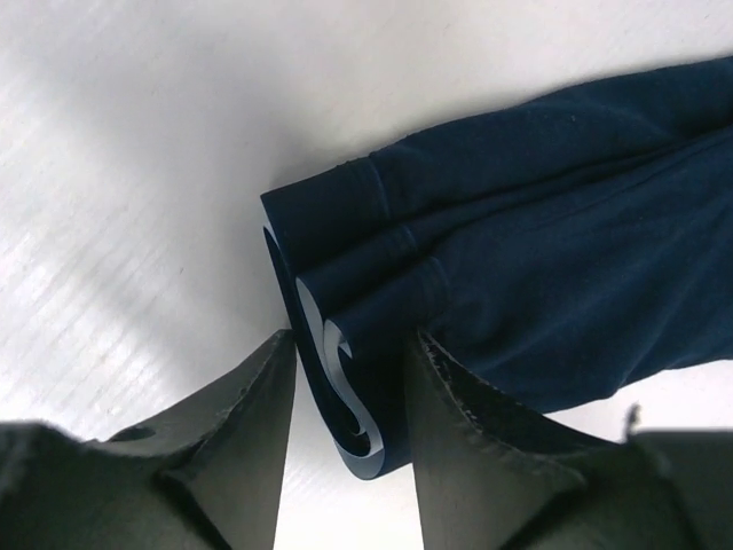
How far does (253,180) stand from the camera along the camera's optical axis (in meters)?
0.138

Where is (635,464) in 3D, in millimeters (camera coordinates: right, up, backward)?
(18, -13, -33)

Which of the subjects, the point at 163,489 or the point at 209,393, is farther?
the point at 209,393

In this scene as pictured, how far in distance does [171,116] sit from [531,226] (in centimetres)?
10.9

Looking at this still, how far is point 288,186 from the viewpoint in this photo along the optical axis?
13.8 cm

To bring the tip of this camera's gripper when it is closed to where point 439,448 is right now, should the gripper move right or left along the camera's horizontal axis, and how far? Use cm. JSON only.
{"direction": "right", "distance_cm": 2.0}

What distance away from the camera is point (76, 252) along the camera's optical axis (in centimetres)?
13.0

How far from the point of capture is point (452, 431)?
0.079 m

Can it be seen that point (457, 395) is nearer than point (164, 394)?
Yes

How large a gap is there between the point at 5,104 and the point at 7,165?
0.048 feet

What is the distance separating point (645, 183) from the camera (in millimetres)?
166

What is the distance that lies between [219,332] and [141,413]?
0.114ft

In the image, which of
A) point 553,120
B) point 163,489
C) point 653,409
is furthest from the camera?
point 653,409

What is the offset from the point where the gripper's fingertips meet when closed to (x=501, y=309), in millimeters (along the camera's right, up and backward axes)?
(49, 6, -7)

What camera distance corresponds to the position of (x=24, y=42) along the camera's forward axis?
0.372ft

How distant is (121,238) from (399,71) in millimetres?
90

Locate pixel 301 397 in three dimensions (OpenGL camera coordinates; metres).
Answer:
(-0.022, -0.039, -0.160)

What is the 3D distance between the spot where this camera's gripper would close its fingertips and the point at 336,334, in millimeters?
15

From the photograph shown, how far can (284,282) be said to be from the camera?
14.6 centimetres

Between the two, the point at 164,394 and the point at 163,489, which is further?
the point at 164,394

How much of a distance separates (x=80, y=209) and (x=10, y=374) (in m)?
0.052

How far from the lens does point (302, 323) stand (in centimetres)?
14.5

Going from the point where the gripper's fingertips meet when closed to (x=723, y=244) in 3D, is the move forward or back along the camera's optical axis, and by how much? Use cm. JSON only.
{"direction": "forward", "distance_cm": 3.2}

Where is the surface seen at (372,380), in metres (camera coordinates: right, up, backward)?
(0.001, -0.030, -0.143)

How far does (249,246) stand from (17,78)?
69 mm

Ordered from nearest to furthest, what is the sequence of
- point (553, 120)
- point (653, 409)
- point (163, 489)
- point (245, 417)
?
point (163, 489) → point (245, 417) → point (553, 120) → point (653, 409)

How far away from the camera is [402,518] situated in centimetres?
18.6
